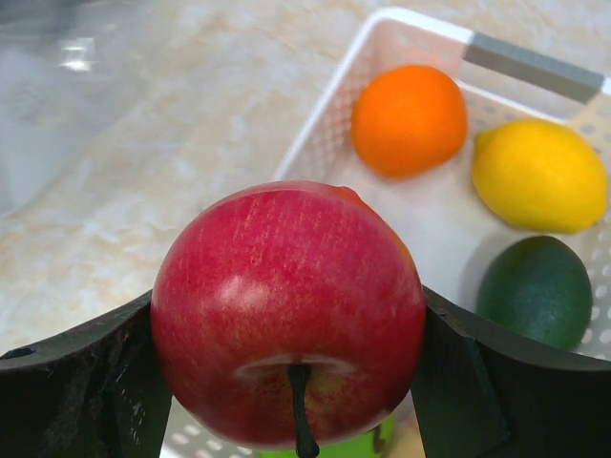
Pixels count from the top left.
**Tell me the distance from the viewpoint to pixel column 519, row 384.**
about 2.6 inches

**What is the depth value of pixel column 294, row 287?**
about 3.2 inches

**How much farther away does pixel column 90, row 48 sit than pixel column 48, row 334?**
about 3.0 inches

**what is distance of pixel column 252, row 242 to the camera**
about 3.4 inches

**what depth is pixel column 260, row 257 at**
about 3.3 inches

